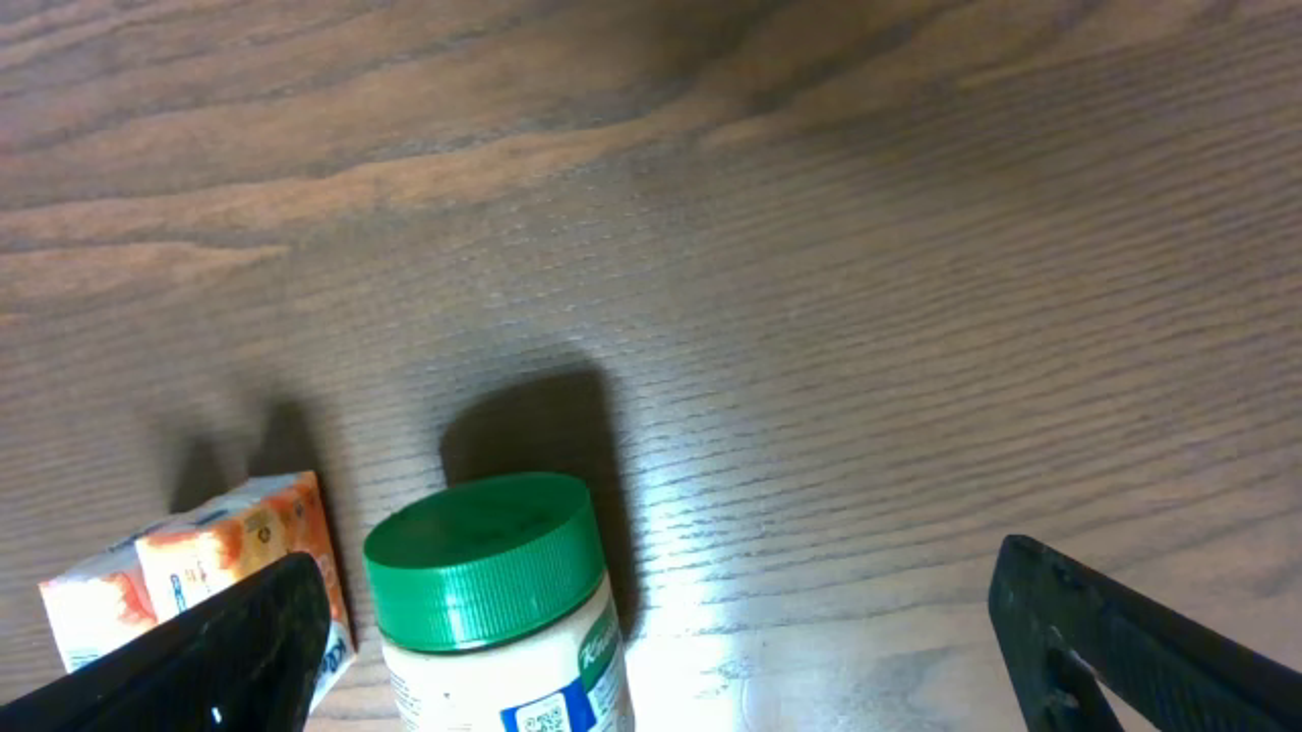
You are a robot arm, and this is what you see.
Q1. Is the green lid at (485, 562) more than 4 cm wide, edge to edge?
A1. Yes.

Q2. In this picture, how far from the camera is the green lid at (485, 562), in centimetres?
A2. It's roughly 16.2 cm from the lens.

